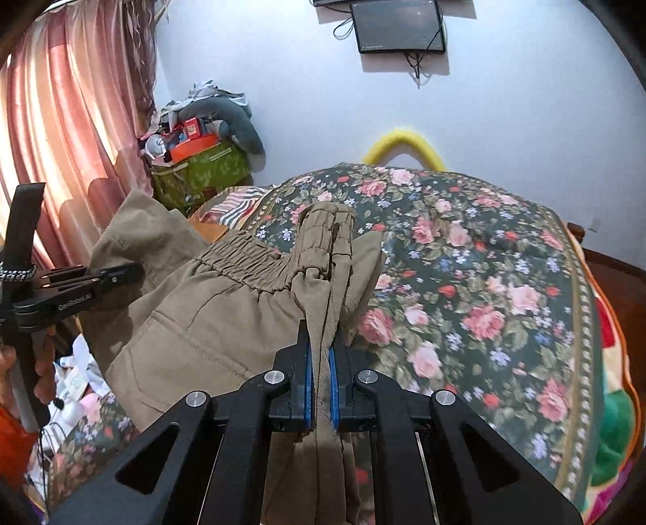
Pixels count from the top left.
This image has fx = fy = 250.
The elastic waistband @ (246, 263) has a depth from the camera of 7 in.
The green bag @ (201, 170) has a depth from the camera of 48 in.
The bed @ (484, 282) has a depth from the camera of 13 in.
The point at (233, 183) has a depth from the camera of 57 in.
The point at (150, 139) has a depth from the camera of 51 in.
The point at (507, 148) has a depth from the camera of 33 in.
